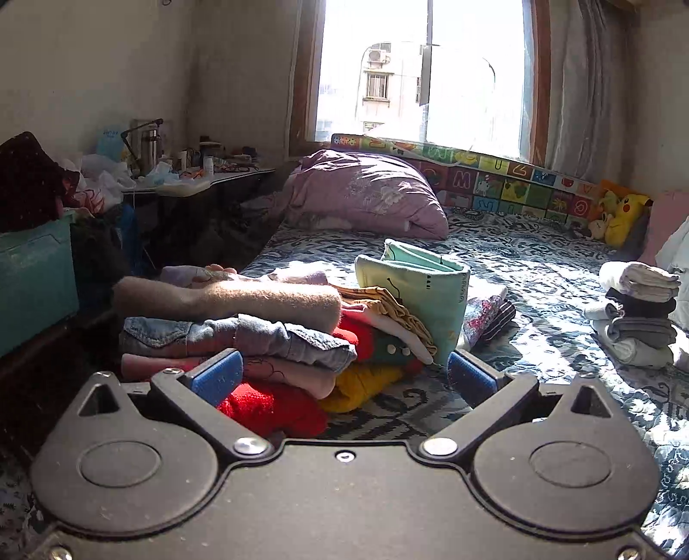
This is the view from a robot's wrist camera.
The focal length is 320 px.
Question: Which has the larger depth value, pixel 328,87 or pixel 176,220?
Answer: pixel 328,87

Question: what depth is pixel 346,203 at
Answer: about 1.23 m

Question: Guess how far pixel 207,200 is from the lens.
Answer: about 1.29 m

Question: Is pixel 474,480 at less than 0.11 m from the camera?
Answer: yes

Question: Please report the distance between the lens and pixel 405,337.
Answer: about 0.44 m

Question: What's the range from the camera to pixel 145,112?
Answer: about 1.30 m

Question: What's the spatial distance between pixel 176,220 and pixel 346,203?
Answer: about 0.67 m

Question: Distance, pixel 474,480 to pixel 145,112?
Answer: about 1.90 m

